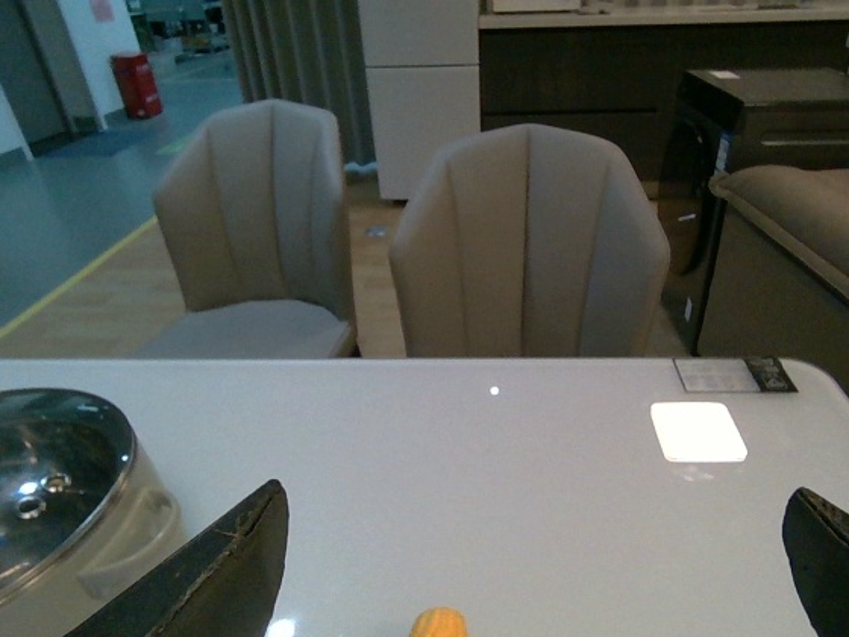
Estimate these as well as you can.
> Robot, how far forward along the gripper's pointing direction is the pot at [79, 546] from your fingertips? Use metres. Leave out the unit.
0.180
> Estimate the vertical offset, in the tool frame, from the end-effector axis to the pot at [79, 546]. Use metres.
0.200 down
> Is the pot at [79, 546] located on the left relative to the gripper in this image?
Yes.
